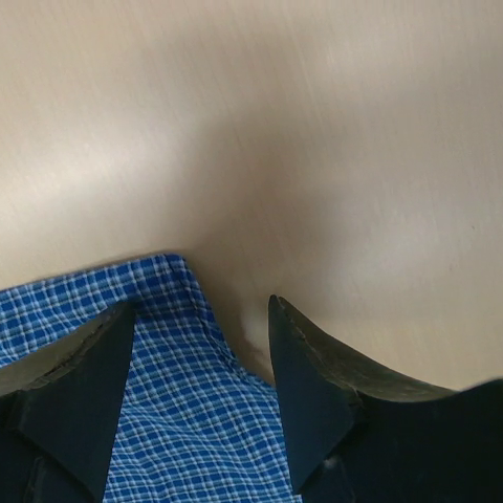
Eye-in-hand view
the cloth seen at (199, 439) separation from fingertips - 6.9 cm
